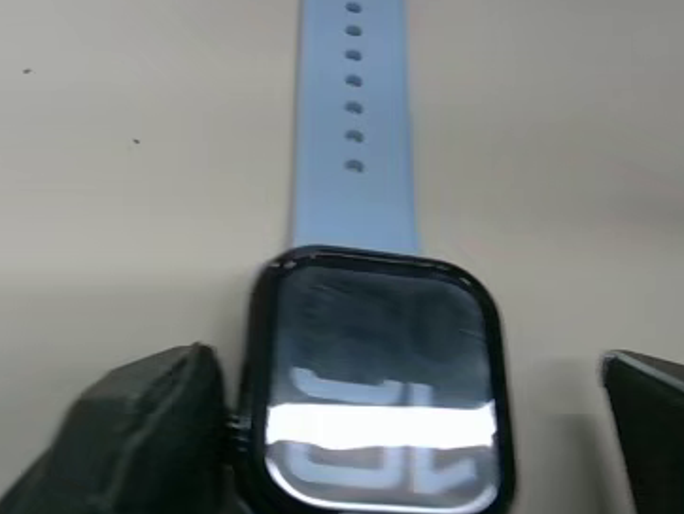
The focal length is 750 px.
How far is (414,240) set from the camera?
11.2 cm

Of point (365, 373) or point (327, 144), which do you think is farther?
point (327, 144)

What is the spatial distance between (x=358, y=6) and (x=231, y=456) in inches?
3.59

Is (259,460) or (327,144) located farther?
(327,144)

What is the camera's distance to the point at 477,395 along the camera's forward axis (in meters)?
0.089

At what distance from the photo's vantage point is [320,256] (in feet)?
0.323

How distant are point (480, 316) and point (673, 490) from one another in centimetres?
3.2

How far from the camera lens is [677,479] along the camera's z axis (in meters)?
0.075

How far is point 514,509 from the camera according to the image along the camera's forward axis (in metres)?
0.085

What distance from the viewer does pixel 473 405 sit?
0.291ft

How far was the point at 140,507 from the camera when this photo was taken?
59 mm

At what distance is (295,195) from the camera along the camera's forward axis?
11.5 centimetres

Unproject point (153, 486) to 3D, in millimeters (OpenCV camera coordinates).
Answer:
(-16, 19, 62)

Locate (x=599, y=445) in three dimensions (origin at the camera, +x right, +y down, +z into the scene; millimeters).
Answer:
(35, 25, 98)

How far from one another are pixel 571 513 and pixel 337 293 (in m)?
0.041

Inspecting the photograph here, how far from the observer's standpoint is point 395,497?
3.15 inches

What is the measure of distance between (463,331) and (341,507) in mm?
29

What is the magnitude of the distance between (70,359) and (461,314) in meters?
0.052

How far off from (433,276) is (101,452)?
5.1 centimetres

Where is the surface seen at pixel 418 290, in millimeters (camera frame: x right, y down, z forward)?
(10, 4, 98)
